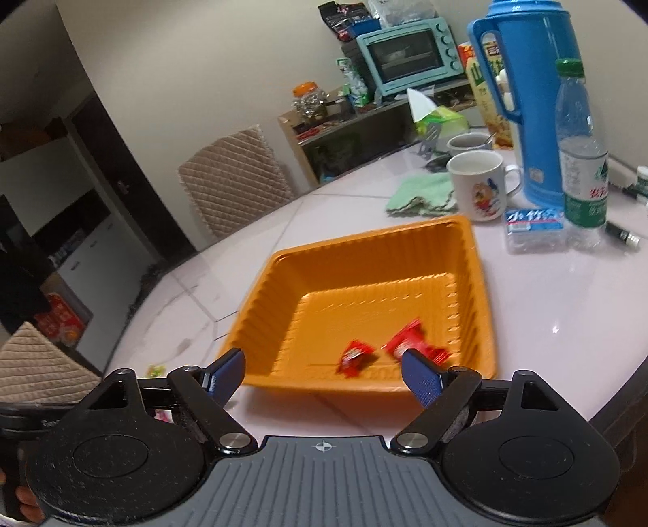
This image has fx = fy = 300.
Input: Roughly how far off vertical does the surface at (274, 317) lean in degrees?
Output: about 17°
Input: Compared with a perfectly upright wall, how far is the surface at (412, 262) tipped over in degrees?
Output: about 14°
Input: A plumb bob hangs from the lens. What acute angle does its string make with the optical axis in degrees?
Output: about 57°
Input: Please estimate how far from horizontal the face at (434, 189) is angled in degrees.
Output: about 7°
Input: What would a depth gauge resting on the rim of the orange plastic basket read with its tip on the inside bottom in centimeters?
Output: about 7 cm
